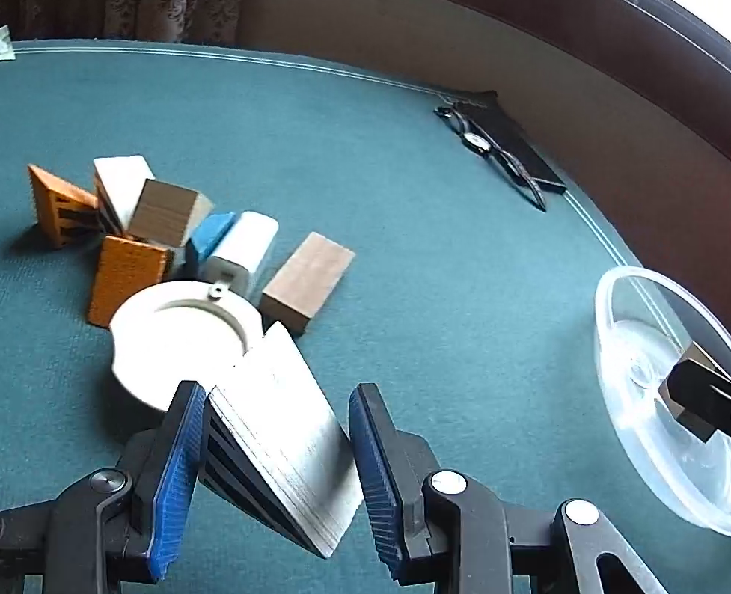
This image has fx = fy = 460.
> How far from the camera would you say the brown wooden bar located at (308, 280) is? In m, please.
The camera is 0.230 m from the brown wooden bar located at (308, 280).
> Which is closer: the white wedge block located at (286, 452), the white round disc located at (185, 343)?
It looks like the white wedge block is nearer.
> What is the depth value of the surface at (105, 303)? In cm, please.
The surface at (105, 303) sits about 18.3 cm away.
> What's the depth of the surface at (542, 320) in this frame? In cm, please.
The surface at (542, 320) sits about 29.8 cm away.
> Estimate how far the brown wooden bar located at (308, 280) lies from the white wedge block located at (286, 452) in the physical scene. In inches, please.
Close to 5.4 in.
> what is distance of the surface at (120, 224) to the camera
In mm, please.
Approximately 193 mm.
